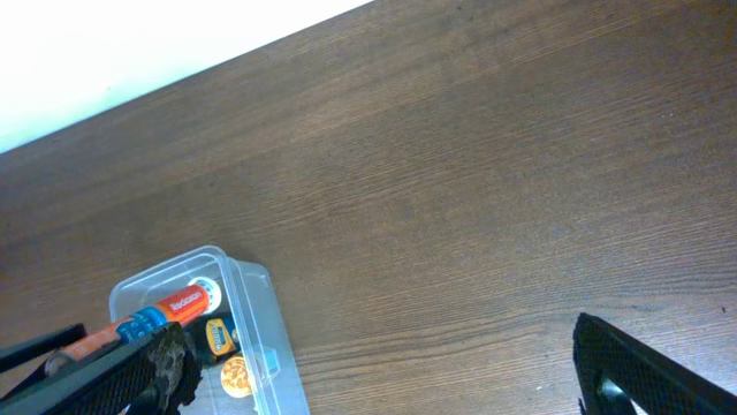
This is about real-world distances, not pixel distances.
(1) Next, the distance between the point at [336, 78] and the point at [167, 129].
Solution: 0.244 m
(2) Determine the distance from the point at [570, 273] to the point at [44, 69].
Solution: 0.639 m
(3) Can you tell how far the point at [570, 273] is from the camera?
Solution: 0.357 m
(4) What's the distance from my viewpoint to the point at [167, 129]?
Solution: 0.504 m
(5) Estimate, in the real 3D scene, the distance from the point at [508, 144] to the point at [555, 348].
Solution: 0.205 m
(6) How far does the camera sit from the point at [555, 348]?
Solution: 0.348 m
(7) Please verify whether the lens is less than 0.2 m from the point at [508, 144]. Return a boolean.
Solution: False
